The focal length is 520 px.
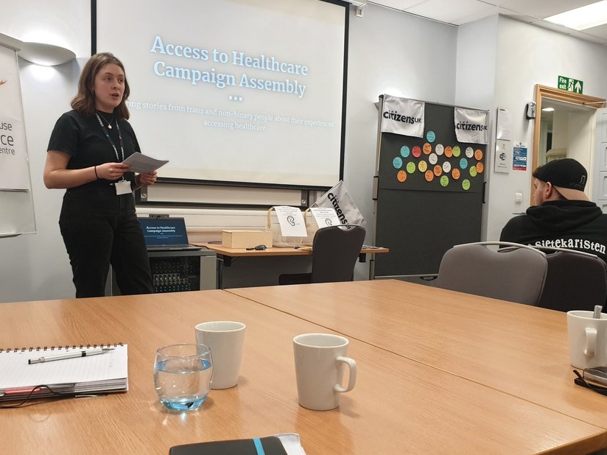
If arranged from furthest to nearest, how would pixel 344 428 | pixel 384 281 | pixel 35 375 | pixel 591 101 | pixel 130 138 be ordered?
pixel 591 101
pixel 130 138
pixel 384 281
pixel 35 375
pixel 344 428

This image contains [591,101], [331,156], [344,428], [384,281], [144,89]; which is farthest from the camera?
[591,101]

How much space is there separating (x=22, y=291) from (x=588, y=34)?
5.78 meters

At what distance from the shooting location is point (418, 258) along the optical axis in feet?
15.0

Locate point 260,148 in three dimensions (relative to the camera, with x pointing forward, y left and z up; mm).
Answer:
(4088, 340, 624)

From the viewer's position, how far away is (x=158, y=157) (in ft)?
12.0

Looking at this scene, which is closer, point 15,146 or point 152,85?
point 15,146

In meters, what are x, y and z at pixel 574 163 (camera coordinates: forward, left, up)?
(2.26, -1.19, 0.28)

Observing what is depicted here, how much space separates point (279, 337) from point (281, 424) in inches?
16.9

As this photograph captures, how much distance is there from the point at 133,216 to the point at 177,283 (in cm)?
81

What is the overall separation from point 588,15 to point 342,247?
11.9ft

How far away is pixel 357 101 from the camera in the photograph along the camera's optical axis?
4.59 meters

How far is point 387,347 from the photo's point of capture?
107cm

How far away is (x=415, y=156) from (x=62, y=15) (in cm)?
291

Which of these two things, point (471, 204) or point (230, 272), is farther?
point (471, 204)

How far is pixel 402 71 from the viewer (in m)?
4.87

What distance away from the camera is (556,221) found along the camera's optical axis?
2.18 metres

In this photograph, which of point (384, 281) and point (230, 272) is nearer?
point (384, 281)

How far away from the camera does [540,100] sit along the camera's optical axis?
525 cm

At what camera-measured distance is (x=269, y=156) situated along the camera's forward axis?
13.6ft

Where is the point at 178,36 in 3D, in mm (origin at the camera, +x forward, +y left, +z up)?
(3736, 896, 1372)

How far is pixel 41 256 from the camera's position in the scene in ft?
11.1

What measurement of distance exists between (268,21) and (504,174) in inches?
106
